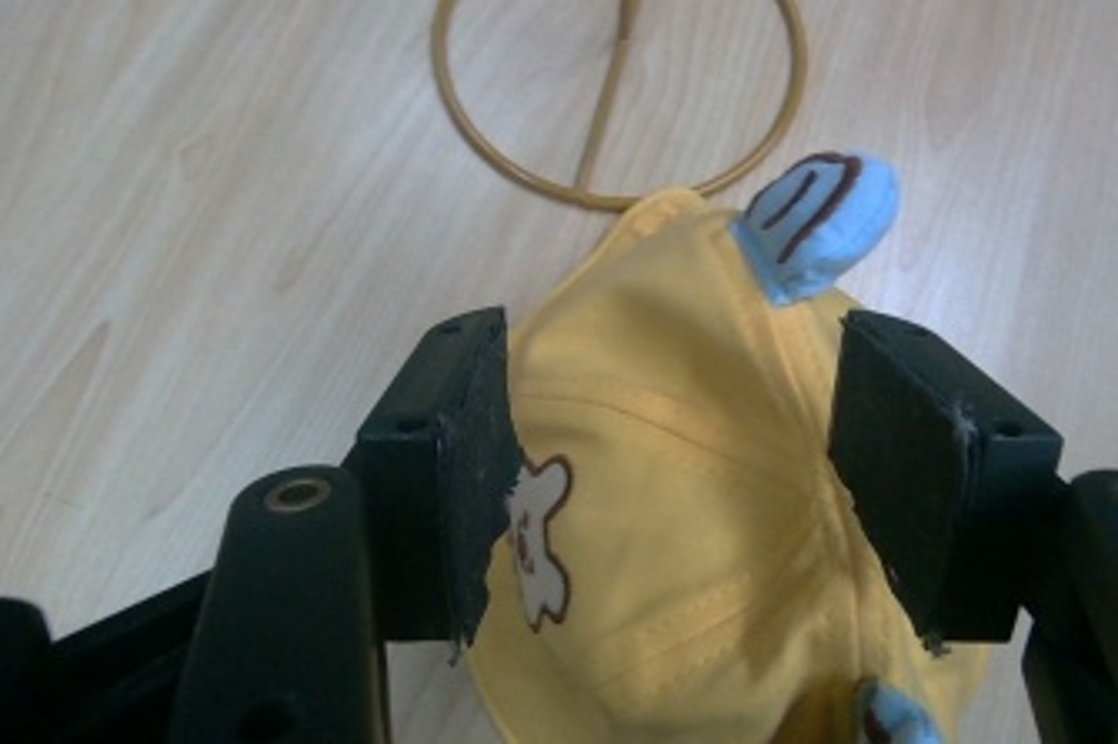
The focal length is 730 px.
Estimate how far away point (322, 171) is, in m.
0.291
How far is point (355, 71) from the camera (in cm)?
30.4
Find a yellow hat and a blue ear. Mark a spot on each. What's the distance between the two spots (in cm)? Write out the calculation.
Yellow hat: pixel (699, 618), depth ≈ 14.8 cm
Blue ear: pixel (822, 215), depth ≈ 15.3 cm
Gap in the image plane ≈ 8.8 cm
Depth gap = 15.3 - 14.8 = 0.5 cm
Total distance = √(gap in the image plane² + depth gap²) = √(8.8² + 0.5²) = 8.8 cm
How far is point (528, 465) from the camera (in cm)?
18.9
